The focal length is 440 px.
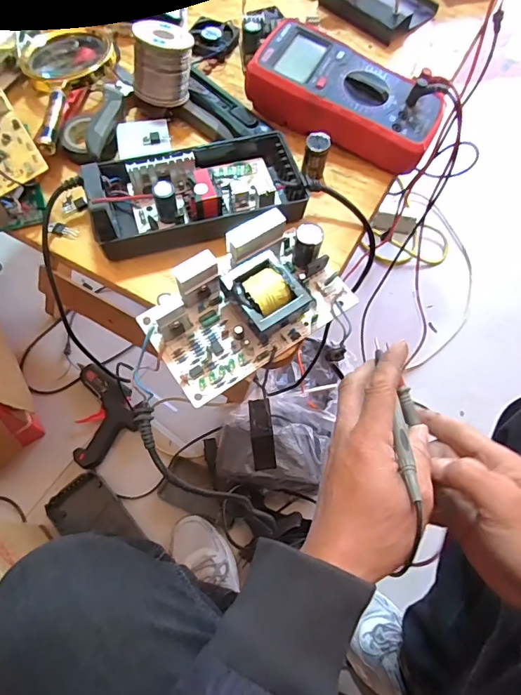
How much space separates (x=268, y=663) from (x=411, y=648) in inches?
16.67

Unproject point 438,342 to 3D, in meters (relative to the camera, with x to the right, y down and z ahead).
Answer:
(0.389, -0.010, 0.966)

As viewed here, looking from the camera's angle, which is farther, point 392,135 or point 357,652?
point 357,652

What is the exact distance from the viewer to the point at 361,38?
50.4cm

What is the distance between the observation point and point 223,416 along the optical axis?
84.6 centimetres

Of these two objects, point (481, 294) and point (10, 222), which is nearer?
point (10, 222)

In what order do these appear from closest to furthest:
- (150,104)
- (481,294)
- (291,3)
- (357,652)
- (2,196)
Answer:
(2,196), (150,104), (291,3), (357,652), (481,294)

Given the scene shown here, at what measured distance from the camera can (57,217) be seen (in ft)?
1.269

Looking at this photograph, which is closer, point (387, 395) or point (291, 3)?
point (387, 395)

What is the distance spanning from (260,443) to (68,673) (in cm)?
25.4

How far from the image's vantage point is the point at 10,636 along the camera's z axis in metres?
0.284

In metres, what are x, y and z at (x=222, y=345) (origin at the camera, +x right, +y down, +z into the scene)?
(-0.029, -0.002, 0.345)

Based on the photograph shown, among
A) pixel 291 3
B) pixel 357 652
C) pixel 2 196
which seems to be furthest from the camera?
pixel 357 652

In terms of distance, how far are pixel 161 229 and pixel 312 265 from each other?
0.131 meters

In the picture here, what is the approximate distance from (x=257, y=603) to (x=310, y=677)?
0.163 ft

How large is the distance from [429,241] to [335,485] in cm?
90.4

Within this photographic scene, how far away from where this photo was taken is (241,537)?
769mm

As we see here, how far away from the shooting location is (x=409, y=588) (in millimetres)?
742

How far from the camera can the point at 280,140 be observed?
0.400m

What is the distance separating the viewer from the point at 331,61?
16.32 inches

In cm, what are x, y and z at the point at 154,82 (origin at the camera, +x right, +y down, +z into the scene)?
(-9.9, -24.6, 41.0)

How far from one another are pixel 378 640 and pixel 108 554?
1.676 ft

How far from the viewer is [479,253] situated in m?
1.061
